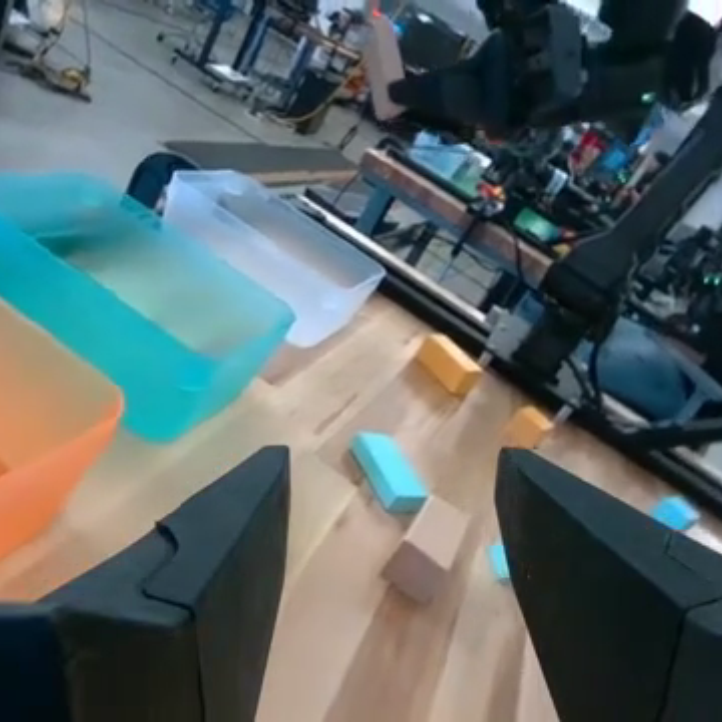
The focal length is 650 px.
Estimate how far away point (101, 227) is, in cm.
46.5
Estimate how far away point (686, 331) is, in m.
0.686
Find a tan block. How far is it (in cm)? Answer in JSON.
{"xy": [418, 568], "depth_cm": 35.5}
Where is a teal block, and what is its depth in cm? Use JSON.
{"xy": [384, 462], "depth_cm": 43.9}
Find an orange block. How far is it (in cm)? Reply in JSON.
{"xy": [530, 424], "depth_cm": 61.2}
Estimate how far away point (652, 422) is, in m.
0.742
